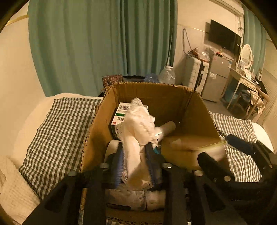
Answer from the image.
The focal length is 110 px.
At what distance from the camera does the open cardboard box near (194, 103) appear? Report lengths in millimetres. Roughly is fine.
238 mm
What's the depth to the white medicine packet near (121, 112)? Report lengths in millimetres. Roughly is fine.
247 mm
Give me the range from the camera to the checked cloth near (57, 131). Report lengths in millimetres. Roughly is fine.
317 mm
